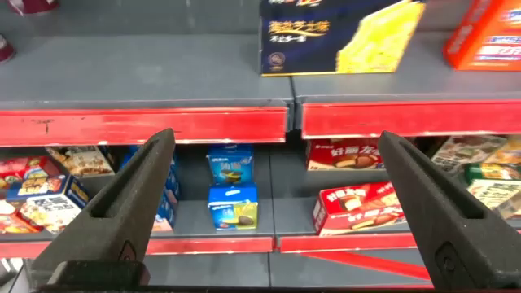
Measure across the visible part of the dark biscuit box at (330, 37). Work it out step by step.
Real size ≈ 15.1 cm
Edges: (261, 37), (409, 37)
Apparent size = 409 - 261 = 148 px
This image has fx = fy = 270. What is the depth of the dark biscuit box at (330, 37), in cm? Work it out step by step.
Depth = focal length * real size / apparent size = 270 * 15.1 / 148 = 27.5 cm
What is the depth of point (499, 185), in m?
0.523
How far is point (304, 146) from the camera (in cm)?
75.2
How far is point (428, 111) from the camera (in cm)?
27.7
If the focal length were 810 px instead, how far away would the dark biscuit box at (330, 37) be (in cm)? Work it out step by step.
Depth = focal length * real size / apparent size = 810 * 15.1 / 148 = 82.6 cm
